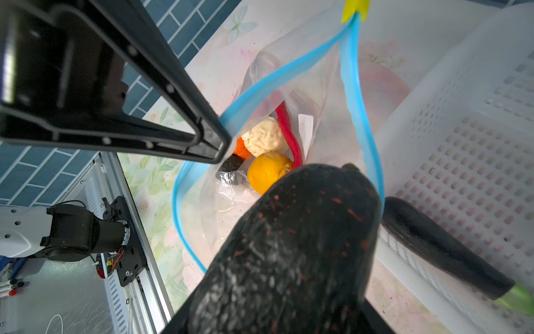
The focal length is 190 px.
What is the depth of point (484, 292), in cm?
18.7
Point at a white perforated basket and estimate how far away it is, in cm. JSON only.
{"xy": [462, 115], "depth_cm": 25.9}
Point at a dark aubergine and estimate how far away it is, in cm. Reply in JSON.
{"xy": [442, 245], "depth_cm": 20.2}
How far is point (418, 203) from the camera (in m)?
0.253
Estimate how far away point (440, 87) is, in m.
0.187
